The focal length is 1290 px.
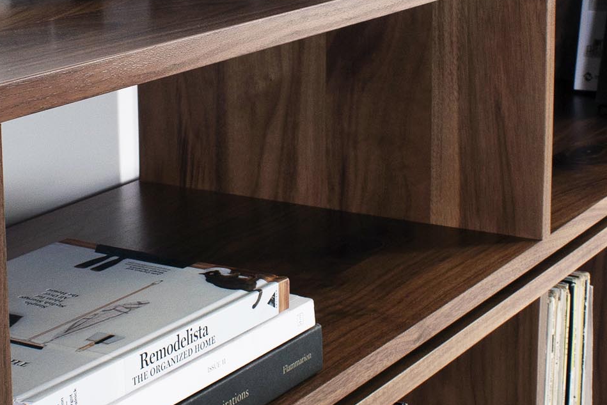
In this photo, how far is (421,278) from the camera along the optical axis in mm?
1165

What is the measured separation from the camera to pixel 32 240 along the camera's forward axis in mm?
1240

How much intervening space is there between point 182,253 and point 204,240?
0.15ft

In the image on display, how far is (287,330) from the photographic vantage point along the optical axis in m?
0.94

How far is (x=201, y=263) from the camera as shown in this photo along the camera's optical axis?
1041mm

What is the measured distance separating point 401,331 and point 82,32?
0.41m

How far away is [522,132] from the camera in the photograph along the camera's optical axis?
124cm

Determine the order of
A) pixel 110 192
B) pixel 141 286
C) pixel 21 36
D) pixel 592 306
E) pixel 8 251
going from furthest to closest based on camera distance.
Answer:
pixel 592 306 → pixel 110 192 → pixel 8 251 → pixel 141 286 → pixel 21 36

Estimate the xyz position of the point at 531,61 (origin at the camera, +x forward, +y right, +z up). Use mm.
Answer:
(1214, 211, 131)

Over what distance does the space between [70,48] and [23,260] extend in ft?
1.17

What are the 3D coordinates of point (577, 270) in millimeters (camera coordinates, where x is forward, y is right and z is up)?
(1690, 353, -89)

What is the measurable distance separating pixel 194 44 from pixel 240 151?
63 centimetres

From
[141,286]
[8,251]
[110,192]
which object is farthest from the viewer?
[110,192]

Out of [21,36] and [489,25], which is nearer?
[21,36]

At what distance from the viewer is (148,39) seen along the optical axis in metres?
0.74

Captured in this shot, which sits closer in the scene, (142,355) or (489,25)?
(142,355)

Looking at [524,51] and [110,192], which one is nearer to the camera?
[524,51]

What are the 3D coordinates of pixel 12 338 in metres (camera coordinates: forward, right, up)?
(0.83, -0.19, -0.09)

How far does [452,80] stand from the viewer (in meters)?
1.26

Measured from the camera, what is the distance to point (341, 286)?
1.14m

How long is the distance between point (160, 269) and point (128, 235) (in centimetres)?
30

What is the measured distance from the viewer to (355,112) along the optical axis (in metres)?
1.30

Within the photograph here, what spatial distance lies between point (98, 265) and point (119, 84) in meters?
0.33
